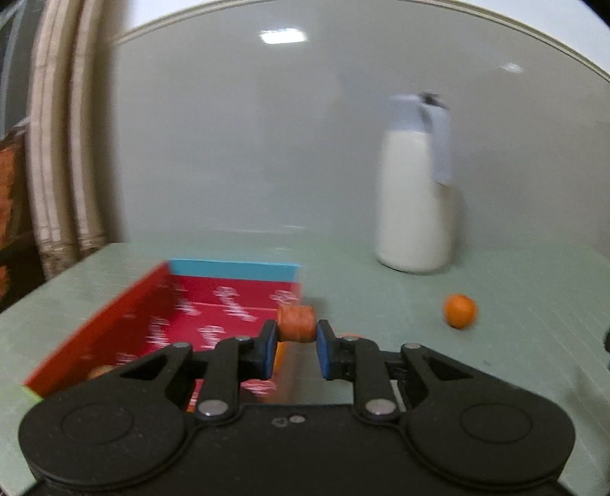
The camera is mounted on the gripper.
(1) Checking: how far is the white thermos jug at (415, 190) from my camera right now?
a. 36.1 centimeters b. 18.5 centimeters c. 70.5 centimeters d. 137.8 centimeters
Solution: a
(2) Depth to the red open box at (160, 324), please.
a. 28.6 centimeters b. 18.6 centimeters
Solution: a
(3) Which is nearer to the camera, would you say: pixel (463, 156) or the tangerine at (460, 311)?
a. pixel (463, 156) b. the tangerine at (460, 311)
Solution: b
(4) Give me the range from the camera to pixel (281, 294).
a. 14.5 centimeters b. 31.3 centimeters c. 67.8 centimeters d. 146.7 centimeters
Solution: b
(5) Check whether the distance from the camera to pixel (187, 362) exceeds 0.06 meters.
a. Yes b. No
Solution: a
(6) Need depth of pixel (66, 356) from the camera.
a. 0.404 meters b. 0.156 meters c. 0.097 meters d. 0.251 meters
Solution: b
